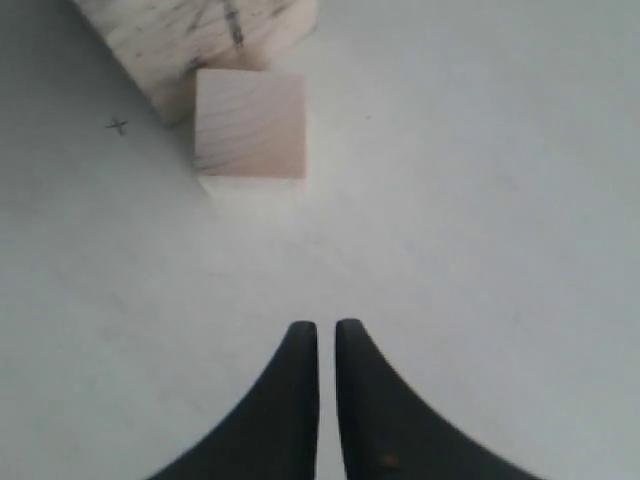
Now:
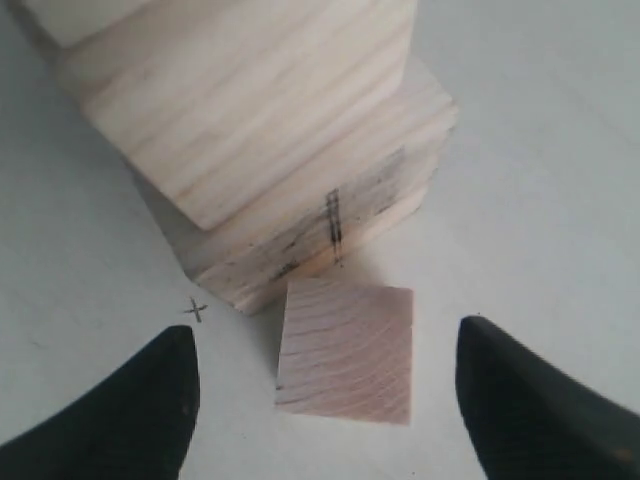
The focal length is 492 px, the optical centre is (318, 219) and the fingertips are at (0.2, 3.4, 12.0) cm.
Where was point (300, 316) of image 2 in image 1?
[210, 100]
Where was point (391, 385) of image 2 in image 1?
[289, 150]
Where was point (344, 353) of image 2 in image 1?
[250, 128]
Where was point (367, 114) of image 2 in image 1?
out of view
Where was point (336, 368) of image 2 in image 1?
[244, 140]
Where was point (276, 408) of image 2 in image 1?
[196, 175]
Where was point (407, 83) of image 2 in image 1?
out of view
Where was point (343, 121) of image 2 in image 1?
out of view
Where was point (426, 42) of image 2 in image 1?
out of view
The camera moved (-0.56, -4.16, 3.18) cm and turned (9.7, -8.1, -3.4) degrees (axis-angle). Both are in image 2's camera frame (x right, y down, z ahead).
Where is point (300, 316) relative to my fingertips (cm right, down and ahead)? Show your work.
In image 1: (210, 100)
Lens distortion: small
Without the rotation = (210, 100) rotated by (-9.7, 8.1, 3.4) degrees = (288, 183)
Shift in y = 183 - 316 = -133 px
Pixels from centre = 183 - 219 = -36 px
Depth = (focal length * move down - pixels from centre * move ahead) / shift = (492 * (-4.16) - (-36) * 3.18) / (-133) = (-2046.72 - (-114.48)) / (-133) = -1932.24 / (-133) = 14.5 cm
Right of the camera = (x - centre x) * depth / focal length = (300 - 318) * 14.5 / 492 = -0.5 cm
Down from the camera = (y - centre y) * depth / focal length = (316 - 219) * 14.5 / 492 = 2.9 cm
Offset = (right, down, depth) - fingertips = (-0.5, 2.9, 14.5) - (0.2, 3.4, 12.0) = (-0.7, -0.5, 2.5) cm
Would the fingertips close on that exact spot? no
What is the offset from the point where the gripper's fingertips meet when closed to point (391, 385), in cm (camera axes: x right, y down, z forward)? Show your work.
In image 1: (289, 150)
Lens distortion: small
Without the rotation = (289, 150) rotated by (-9.7, 8.1, 3.4) degrees = (360, 234)
Shift in y = 234 - 385 = -151 px
Pixels from centre = 234 - 219 = 15 px
Depth = (focal length * move down - pixels from centre * move ahead) / shift = (492 * (-4.16) - 15 * 3.18) / (-151) = (-2046.72 - 47.7) / (-151) = -2094.42 / (-151) = 13.9 cm
Right of the camera = (x - centre x) * depth / focal length = (391 - 318) * 13.9 / 492 = 2.1 cm
Down from the camera = (y - centre y) * depth / focal length = (385 - 219) * 13.9 / 492 = 4.7 cm
Offset = (right, down, depth) - fingertips = (2.1, 4.7, 13.9) - (0.2, 3.4, 12.0) = (1.9, 1.3, 1.9) cm
Would the fingertips close on that exact spot? no
